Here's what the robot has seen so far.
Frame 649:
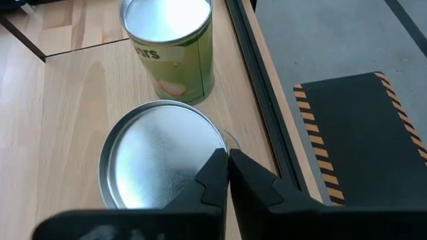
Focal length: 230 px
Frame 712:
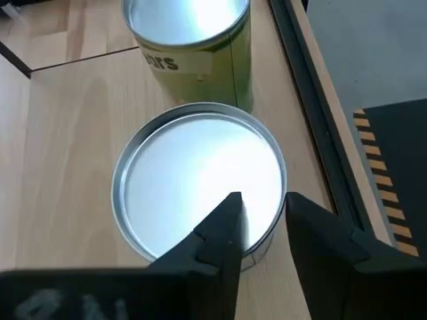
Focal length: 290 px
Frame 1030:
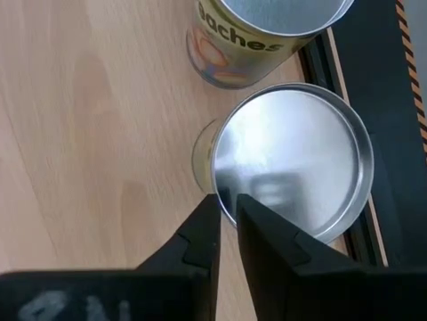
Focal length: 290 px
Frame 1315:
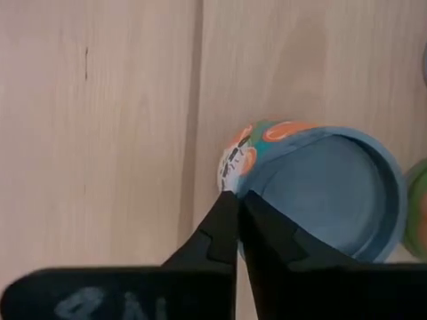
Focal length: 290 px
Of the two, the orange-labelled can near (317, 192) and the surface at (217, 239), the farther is the orange-labelled can near (317, 192).
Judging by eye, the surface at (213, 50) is 16.0 centimetres from the camera.
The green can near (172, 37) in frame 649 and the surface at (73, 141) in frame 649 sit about 15.6 centimetres from each other.
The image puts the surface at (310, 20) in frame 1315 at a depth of 16.2 centimetres.
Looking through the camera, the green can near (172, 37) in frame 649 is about 15.7 centimetres away.
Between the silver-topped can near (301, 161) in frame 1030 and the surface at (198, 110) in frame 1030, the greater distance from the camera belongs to the surface at (198, 110) in frame 1030.
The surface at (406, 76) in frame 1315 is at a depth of 16.8 centimetres.
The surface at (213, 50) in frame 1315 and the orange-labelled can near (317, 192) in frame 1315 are 9.4 centimetres apart.
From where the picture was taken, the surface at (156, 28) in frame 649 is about 15.9 centimetres away.
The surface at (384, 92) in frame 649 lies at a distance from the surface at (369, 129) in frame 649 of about 22.1 centimetres.
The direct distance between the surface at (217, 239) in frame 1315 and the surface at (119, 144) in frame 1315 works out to 15.3 centimetres.
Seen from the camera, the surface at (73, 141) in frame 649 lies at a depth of 22.8 centimetres.
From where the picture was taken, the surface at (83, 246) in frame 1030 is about 19.9 centimetres away.
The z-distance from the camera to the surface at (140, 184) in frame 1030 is 20.4 centimetres.
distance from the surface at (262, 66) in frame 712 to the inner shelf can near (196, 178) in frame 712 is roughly 20.6 centimetres
